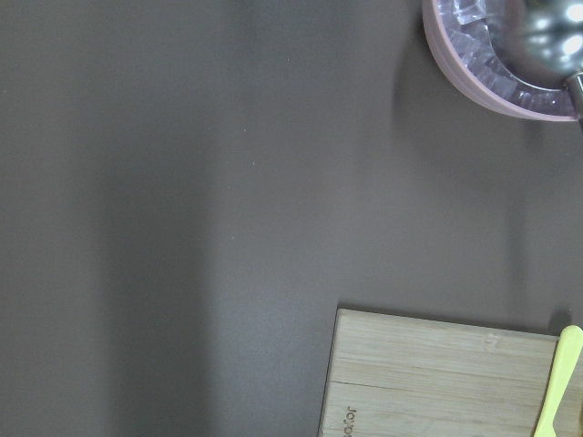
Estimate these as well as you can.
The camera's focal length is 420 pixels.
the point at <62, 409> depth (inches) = 16
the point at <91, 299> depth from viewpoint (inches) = 15
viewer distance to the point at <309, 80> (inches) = 15
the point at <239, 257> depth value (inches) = 15
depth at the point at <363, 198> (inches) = 15
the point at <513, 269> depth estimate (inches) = 16
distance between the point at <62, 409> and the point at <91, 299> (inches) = 4
